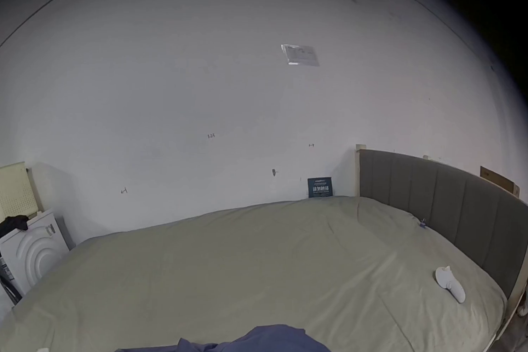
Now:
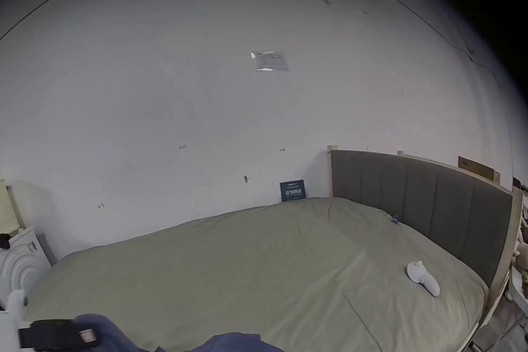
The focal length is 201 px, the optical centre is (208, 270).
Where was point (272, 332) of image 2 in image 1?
[310, 327]
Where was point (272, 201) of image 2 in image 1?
[299, 196]
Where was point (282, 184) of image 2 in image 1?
[309, 180]
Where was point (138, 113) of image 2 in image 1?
[167, 100]
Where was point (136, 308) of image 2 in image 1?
[162, 296]
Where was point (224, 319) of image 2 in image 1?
[259, 311]
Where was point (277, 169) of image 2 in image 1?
[306, 164]
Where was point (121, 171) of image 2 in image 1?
[147, 157]
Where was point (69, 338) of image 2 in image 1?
moved
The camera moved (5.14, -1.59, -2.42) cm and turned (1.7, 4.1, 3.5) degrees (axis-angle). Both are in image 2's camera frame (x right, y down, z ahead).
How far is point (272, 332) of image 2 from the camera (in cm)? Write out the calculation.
Same point in image 1: (310, 327)
Lens distortion: too large to triangulate
Depth by eye ≈ 39.6 cm
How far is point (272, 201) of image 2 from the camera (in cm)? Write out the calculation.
Same point in image 1: (299, 196)
Lens distortion: too large to triangulate
Depth by eye ≈ 124.2 cm
